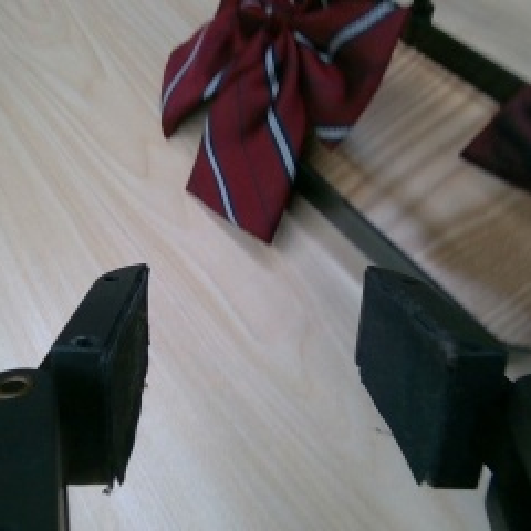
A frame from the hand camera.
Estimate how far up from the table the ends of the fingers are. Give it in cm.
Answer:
11.2cm
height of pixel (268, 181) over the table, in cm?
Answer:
2.8cm
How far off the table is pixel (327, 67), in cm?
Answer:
5.7cm
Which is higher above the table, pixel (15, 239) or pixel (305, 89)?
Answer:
pixel (305, 89)
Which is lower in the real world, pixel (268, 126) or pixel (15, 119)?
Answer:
pixel (15, 119)
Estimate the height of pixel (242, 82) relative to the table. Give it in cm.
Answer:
3.9cm
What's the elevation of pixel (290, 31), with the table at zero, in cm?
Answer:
5.5cm
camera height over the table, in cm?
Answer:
21.8cm
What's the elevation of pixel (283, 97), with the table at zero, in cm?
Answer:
4.6cm
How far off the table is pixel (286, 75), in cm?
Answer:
4.9cm
